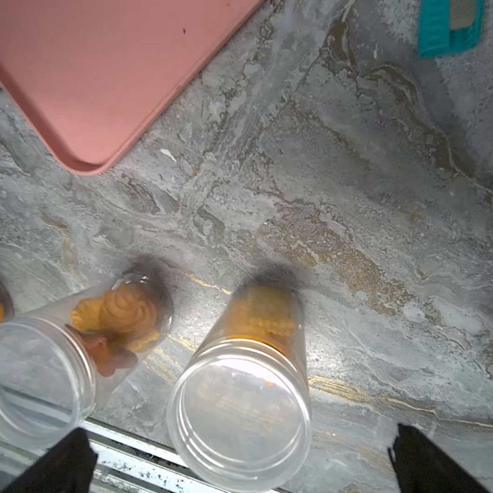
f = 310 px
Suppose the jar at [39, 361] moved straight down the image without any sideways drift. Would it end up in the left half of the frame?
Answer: yes
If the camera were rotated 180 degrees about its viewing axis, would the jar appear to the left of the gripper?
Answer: no
